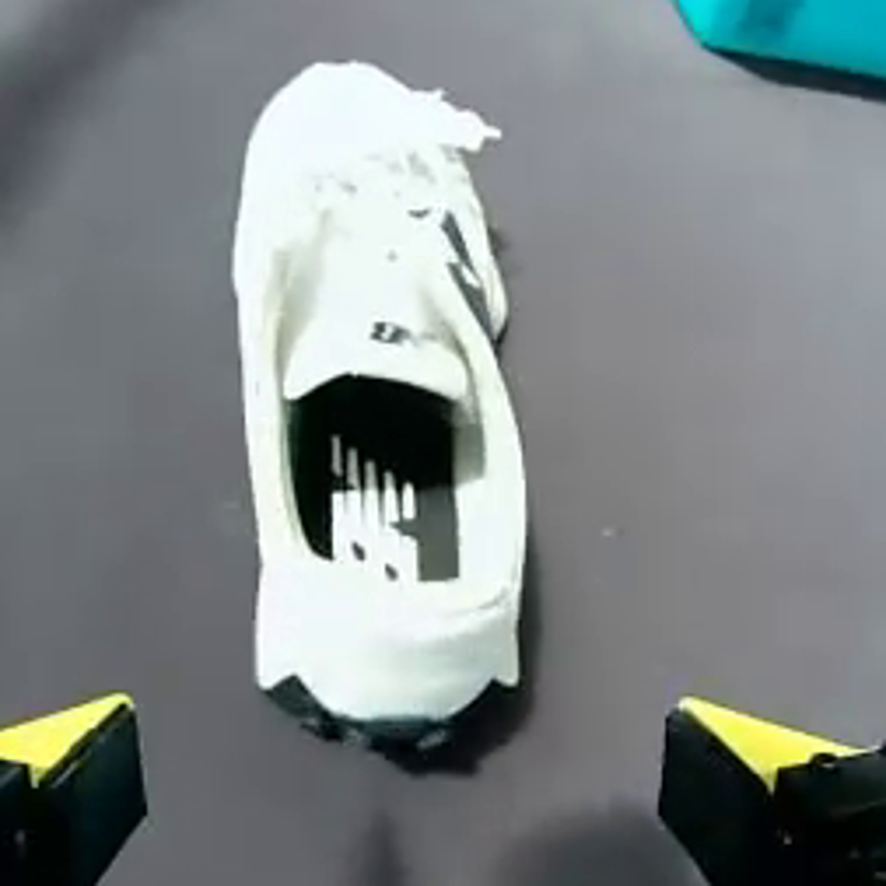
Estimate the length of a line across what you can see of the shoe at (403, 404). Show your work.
True size ≈ 7.7 cm
Endpoints: (246, 413), (508, 399)
Size in pixels = √((508 - 246)² + (413 - 399)²) = 262 px
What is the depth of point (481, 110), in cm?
37.8
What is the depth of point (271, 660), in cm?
24.3
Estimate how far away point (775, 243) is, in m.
0.35
